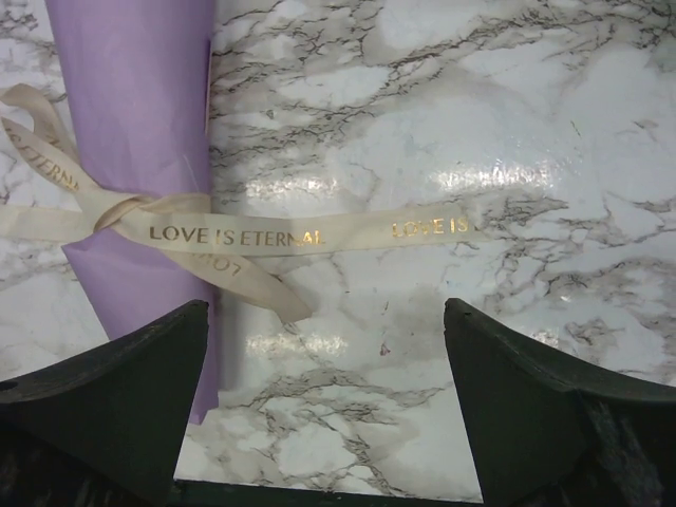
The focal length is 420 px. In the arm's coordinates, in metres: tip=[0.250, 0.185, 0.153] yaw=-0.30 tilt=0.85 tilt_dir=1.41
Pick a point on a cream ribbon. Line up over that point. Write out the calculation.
Cream ribbon: at (207, 243)
Going straight down, the gripper lands at: (365, 277)
Error right in the picture ≈ -0.094 m
Error up in the picture ≈ 0.025 m
Picture right, in the arm's axes = (cos(yaw), sin(yaw)) = (cos(-0.30), sin(-0.30)) = (0.955, -0.296)
Picture up, in the arm's axes = (-sin(yaw), cos(yaw)) = (0.296, 0.955)
Move = error right × picture right + error up × picture up = -0.094 × (0.955, -0.296) + 0.025 × (0.296, 0.955) = (-0.082, 0.052) m
Goal = tip + move = (0.250, 0.185) + (-0.082, 0.052) = (0.168, 0.237) m
Length of the move = √((-0.082)² + 0.052²) = 0.097 m
Already lined up (within 0.02 m)? 0.097 ≥ 0.02, so no
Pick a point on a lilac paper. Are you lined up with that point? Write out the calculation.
Lilac paper: at (134, 55)
Going straight down, the gripper lands at: (365, 277)
Error right in the picture ≈ -0.119 m
Error up in the picture ≈ 0.130 m
Picture right, in the arm's axes = (cos(yaw), sin(yaw)) = (cos(-0.30), sin(-0.30)) = (0.955, -0.296)
Picture up, in the arm's axes = (-sin(yaw), cos(yaw)) = (0.296, 0.955)
Move = error right × picture right + error up × picture up = -0.119 × (0.955, -0.296) + 0.130 × (0.296, 0.955) = (-0.075, 0.159) m
Goal = tip + move = (0.250, 0.185) + (-0.075, 0.159) = (0.175, 0.344) m
Length of the move = √((-0.075)² + 0.159²) = 0.176 m
Lined up (within 0.02 m)? 0.176 ≥ 0.02, so no
